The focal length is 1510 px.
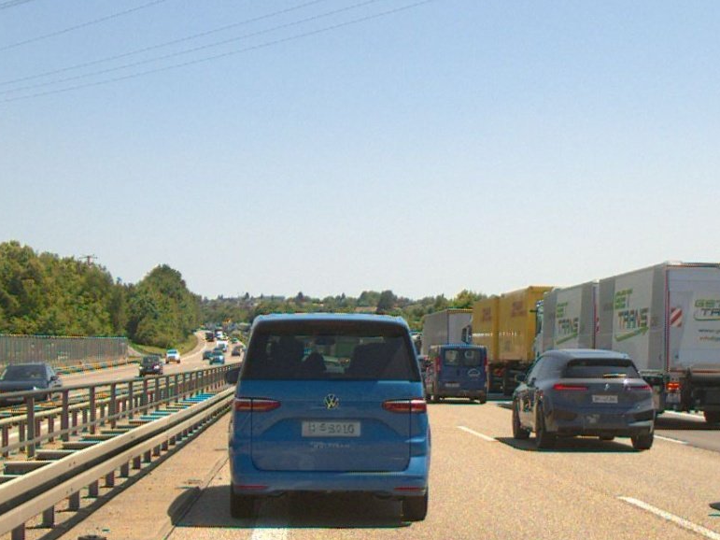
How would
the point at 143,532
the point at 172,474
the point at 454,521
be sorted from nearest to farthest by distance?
the point at 143,532 → the point at 454,521 → the point at 172,474

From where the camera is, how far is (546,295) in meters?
50.7

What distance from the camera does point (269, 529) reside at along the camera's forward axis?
1322 cm

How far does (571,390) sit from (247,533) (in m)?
13.6

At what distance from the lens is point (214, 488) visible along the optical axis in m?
17.4

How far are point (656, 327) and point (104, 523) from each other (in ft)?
79.9

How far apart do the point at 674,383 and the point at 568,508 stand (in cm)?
1998

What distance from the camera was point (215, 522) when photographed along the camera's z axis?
13.7 m

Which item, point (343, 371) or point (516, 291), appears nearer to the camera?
point (343, 371)

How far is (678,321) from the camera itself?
113 ft

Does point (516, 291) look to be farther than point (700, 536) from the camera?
Yes

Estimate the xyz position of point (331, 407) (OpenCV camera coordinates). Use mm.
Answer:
(-249, 1169, 13394)

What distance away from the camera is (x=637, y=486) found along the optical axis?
18434mm

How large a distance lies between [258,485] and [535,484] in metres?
6.21

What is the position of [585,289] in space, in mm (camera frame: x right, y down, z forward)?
(6560, 545, 44053)

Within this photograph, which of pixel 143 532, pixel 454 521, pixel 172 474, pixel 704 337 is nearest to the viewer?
pixel 143 532

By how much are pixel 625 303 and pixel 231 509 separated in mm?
25156

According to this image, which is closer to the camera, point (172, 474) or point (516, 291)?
point (172, 474)

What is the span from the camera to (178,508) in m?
14.2

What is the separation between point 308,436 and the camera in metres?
13.3

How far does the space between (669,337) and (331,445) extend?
22.5 m

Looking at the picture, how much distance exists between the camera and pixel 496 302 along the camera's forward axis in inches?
2558

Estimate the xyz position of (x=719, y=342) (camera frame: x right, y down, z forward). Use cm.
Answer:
(823, 159, 3466)
